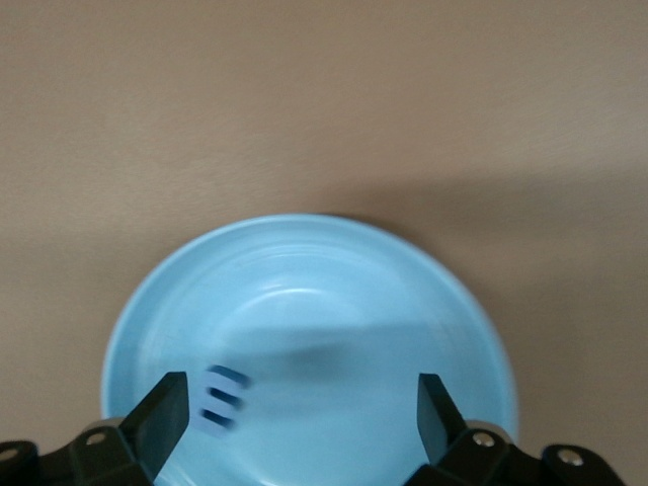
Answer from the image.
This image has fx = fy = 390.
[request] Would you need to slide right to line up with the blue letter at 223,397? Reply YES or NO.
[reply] NO
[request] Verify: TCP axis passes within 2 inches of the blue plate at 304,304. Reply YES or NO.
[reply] YES
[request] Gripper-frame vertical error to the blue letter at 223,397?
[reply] Down by 0.8 inches
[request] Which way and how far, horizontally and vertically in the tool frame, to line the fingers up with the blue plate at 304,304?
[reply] Left by 0.1 inches, up by 1.2 inches
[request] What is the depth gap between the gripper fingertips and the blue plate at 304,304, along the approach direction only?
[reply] 1.6 inches
